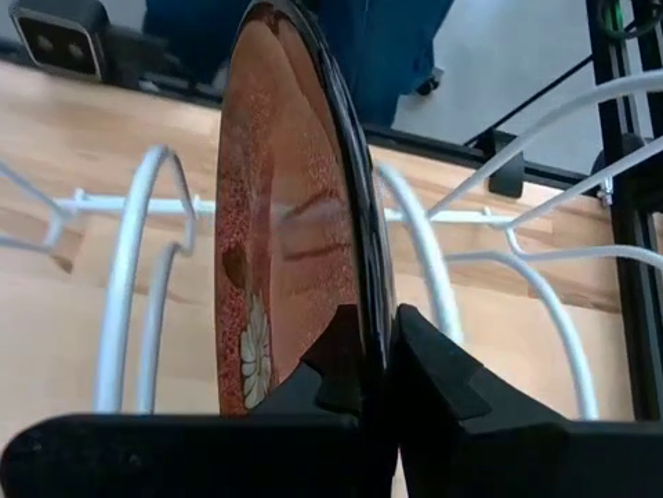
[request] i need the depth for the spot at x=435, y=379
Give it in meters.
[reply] Around 0.068 meters.
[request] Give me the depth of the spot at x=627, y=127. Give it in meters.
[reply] I'd estimate 0.385 meters.
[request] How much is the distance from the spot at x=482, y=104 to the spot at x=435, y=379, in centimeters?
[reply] roughly 142.1 centimeters
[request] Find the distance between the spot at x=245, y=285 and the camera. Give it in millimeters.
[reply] Close to 206 millimeters.
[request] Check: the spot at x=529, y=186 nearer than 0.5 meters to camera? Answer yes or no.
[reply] Yes.
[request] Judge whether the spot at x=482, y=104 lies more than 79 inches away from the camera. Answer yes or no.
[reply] No.
